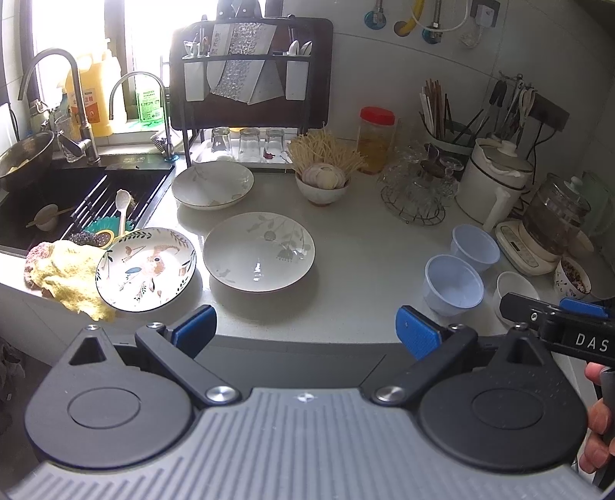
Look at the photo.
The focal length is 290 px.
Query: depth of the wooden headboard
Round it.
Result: No wooden headboard in view
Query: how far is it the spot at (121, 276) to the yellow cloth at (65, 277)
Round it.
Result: 13 centimeters
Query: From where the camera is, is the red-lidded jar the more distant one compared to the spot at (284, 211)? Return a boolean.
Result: True
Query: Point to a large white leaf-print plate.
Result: (258, 251)
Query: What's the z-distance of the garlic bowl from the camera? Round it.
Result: 57 centimeters
